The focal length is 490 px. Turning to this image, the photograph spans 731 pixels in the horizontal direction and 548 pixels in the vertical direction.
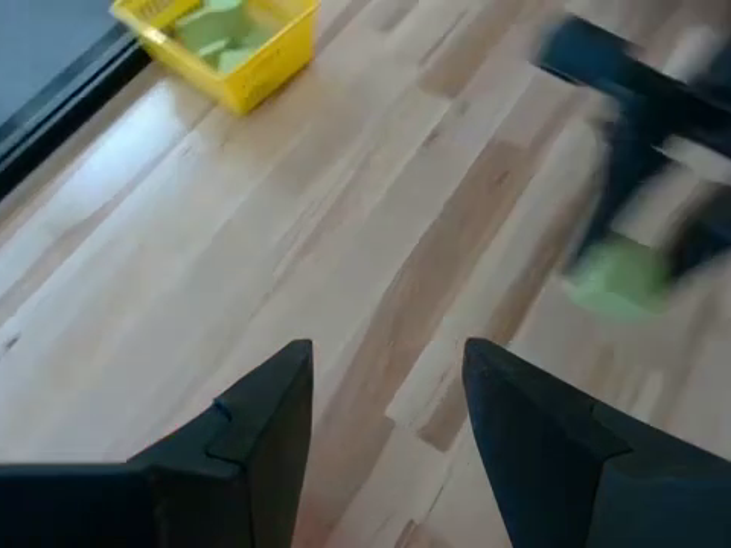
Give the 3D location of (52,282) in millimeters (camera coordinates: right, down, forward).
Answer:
(-239, 6, 366)

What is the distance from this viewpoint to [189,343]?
338mm

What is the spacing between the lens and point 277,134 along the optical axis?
1.370 feet

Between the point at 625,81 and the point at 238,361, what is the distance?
0.877 ft

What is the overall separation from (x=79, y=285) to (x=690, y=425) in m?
0.421

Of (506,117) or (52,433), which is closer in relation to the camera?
(52,433)

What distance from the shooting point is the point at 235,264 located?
14.32 inches

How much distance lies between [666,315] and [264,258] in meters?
0.276

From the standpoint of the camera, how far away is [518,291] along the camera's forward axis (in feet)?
1.113

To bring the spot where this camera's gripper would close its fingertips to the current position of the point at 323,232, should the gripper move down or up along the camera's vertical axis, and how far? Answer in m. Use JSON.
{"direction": "up", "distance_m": 0.051}

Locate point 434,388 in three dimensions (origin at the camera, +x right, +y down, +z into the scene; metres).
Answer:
(0.043, 0.073, 0.313)

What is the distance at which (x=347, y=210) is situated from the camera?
37.8 cm

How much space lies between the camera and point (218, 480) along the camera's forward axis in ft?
0.156

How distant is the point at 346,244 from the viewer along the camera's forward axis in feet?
1.198

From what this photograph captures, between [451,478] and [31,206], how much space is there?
1.282 ft

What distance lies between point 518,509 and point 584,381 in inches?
10.04

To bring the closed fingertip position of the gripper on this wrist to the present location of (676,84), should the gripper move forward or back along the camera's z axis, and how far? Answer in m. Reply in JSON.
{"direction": "forward", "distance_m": 0.092}

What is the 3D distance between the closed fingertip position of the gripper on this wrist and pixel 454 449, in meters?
0.210

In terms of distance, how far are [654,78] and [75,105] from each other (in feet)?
1.459

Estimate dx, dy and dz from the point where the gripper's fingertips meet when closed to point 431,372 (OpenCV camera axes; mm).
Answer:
(36, 43, 209)

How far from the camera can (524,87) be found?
16.62 inches

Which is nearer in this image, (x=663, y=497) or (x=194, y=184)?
(x=663, y=497)

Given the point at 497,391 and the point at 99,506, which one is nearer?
the point at 99,506

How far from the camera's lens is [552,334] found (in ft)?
1.064

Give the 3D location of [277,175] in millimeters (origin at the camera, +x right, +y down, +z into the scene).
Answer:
(-71, -79, 397)

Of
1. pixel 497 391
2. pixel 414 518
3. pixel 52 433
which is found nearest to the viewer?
pixel 497 391

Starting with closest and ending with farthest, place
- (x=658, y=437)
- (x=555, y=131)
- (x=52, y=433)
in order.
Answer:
(x=658, y=437) < (x=52, y=433) < (x=555, y=131)
